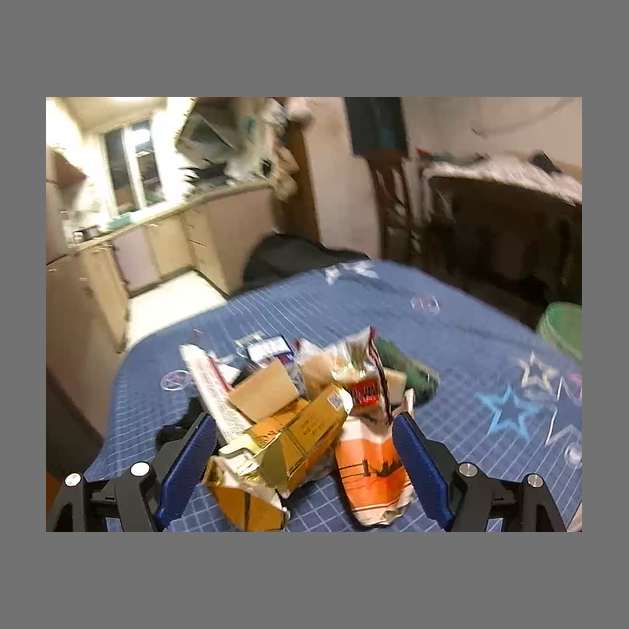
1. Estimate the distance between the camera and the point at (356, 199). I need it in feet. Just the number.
5
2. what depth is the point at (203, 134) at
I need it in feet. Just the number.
6
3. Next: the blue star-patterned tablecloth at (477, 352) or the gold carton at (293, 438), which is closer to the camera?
gold carton
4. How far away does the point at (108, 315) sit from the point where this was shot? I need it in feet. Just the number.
4
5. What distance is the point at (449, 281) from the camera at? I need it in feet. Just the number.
5
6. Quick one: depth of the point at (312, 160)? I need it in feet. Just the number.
4
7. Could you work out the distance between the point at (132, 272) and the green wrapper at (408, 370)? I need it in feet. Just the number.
10
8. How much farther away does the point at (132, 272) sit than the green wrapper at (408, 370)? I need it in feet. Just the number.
7
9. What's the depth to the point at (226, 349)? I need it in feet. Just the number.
1
